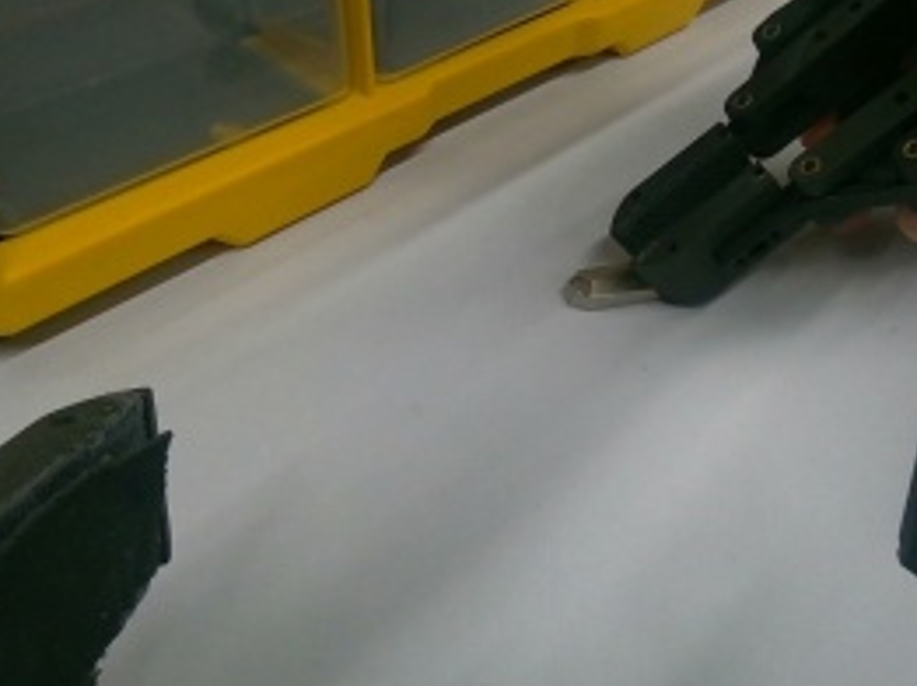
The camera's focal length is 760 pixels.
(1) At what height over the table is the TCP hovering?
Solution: The tips are 2.2 in up.
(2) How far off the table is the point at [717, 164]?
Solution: It's 1.3 in up.
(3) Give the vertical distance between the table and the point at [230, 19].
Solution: Its height is 2.4 in.
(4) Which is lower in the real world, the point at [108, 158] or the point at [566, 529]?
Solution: The point at [566, 529] is lower.
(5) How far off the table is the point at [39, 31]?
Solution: It's 2.9 in up.
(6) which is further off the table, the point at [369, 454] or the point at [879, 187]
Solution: The point at [879, 187] is higher.
